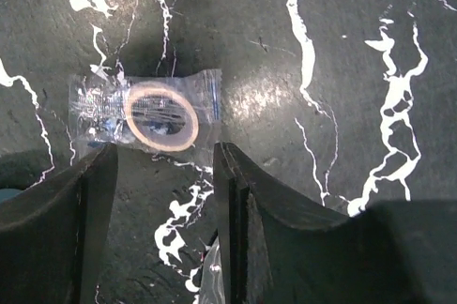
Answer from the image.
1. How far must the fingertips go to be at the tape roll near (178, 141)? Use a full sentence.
Distance from the claw tips to the tape roll near (178, 141) is estimated at 0.036 m.
